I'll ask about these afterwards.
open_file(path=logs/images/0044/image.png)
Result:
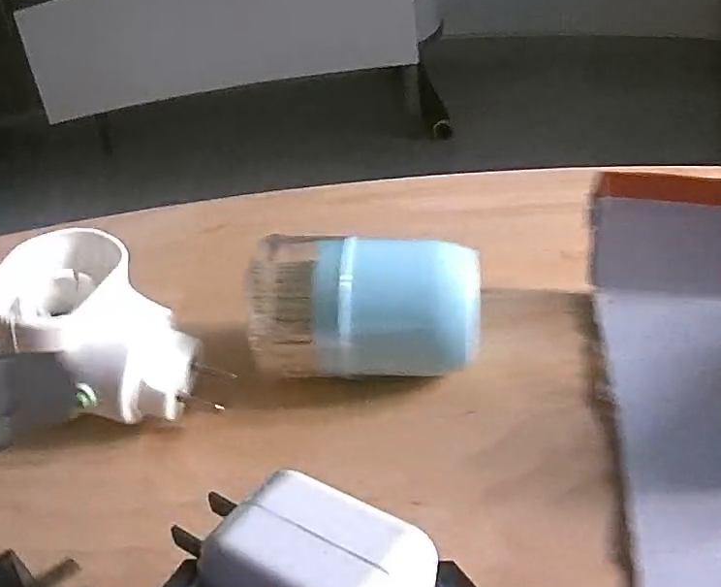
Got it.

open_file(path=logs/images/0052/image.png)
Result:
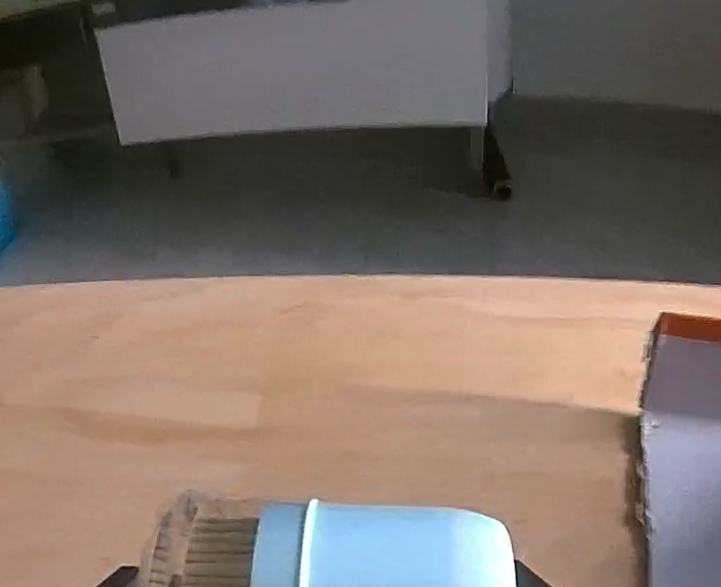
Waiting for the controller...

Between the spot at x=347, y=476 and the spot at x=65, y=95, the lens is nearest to the spot at x=347, y=476.
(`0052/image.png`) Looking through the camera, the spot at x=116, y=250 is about 120.0 centimetres away.
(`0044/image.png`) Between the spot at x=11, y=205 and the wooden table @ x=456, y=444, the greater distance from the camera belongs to the spot at x=11, y=205.
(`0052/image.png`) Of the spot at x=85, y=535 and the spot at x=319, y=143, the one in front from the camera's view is the spot at x=85, y=535.
